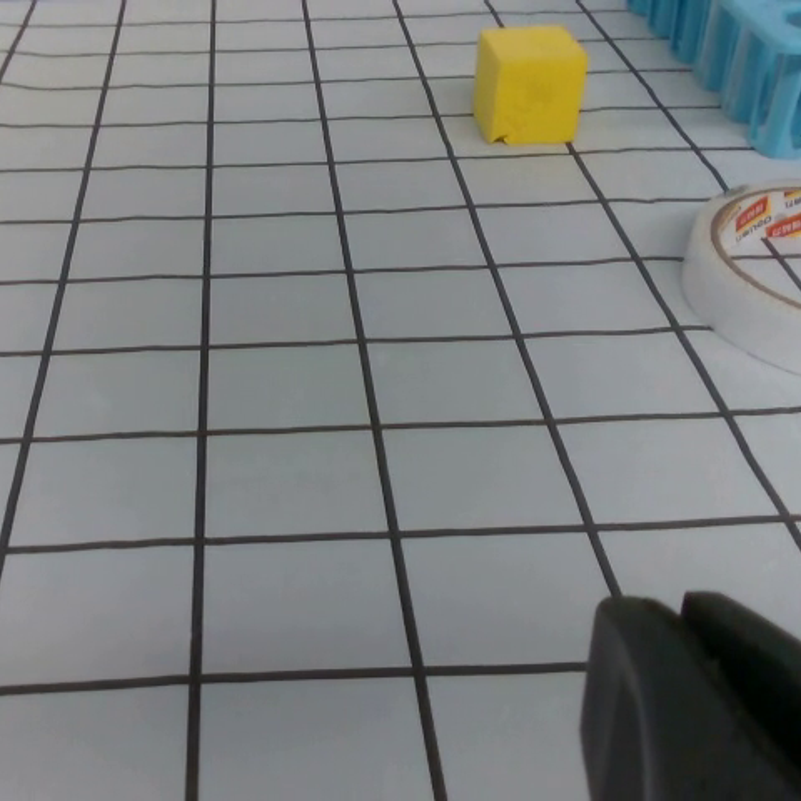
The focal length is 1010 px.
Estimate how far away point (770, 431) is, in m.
0.28
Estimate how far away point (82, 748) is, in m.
0.21
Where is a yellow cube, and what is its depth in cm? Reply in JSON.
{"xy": [531, 67], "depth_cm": 40.6}
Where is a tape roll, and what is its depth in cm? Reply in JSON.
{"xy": [768, 324], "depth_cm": 30.5}
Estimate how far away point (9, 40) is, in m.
0.53
